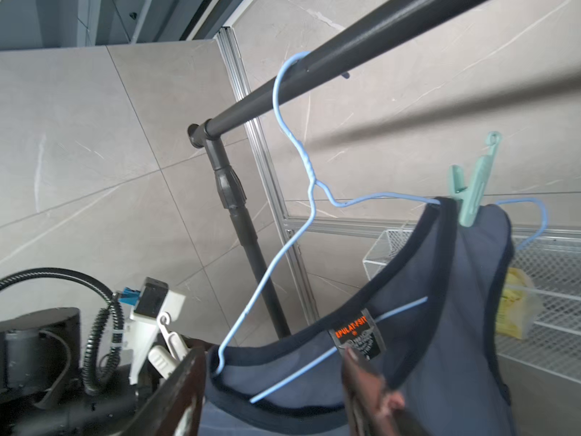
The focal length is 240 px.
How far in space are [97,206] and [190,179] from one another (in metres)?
0.199

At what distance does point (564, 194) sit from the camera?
350 millimetres

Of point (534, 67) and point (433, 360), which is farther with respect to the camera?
point (534, 67)

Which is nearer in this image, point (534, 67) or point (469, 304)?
point (469, 304)

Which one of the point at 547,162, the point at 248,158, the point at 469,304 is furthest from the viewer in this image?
the point at 248,158

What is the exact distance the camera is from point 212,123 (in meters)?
0.277

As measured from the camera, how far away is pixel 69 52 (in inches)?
17.17

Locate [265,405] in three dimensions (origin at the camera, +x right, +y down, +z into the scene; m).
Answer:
(-0.022, 0.154, 0.214)

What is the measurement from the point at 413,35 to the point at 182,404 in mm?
166

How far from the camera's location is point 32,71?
0.403m

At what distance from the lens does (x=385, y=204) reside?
53.6 cm

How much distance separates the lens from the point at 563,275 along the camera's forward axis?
37.3 cm

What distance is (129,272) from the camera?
0.512 meters

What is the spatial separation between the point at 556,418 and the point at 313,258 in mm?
555

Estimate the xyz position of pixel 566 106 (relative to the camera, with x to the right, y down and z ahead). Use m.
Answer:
(0.333, -0.126, 0.316)

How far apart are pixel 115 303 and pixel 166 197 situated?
36.4 centimetres

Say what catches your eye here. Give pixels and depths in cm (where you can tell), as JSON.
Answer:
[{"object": "white clothespin", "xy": [162, 360], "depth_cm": 22.9}, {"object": "mint clothespin", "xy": [475, 189], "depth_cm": 22.3}, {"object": "blue wire hanger", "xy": [307, 161]}]

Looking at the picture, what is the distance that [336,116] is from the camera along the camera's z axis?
1.730 ft
